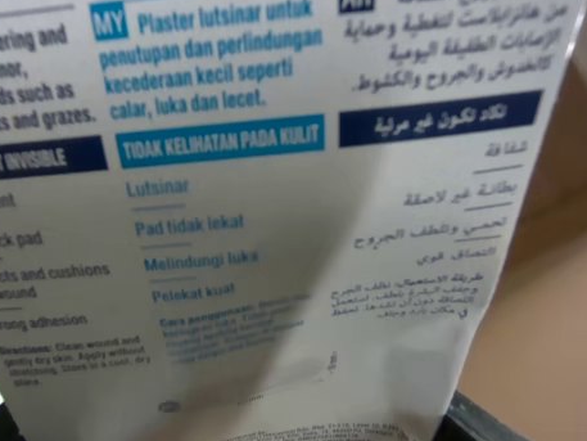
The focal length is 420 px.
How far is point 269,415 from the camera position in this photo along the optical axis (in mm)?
65

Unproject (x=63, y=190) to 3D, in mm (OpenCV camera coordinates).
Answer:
(-26, -3, 45)

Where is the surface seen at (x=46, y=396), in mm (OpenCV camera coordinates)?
(-35, 25, 56)

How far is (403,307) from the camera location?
0.058 meters

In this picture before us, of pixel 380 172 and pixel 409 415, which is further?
pixel 409 415

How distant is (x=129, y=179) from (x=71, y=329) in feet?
0.076

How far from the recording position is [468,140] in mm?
49

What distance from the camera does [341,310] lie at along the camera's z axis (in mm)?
57

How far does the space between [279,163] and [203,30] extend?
16 mm

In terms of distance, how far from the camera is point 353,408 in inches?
2.64

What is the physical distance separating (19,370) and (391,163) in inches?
2.19

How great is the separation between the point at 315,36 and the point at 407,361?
0.047 meters

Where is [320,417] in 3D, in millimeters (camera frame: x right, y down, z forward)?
(4, 31, 67)

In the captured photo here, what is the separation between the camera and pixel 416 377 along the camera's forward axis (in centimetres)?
6.5

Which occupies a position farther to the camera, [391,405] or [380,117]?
[391,405]

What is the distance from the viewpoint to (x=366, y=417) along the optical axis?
69 mm

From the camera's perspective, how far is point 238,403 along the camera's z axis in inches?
2.46

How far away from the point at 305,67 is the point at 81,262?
3.5 cm

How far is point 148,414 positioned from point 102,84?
4.8cm

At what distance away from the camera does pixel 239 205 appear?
0.158ft
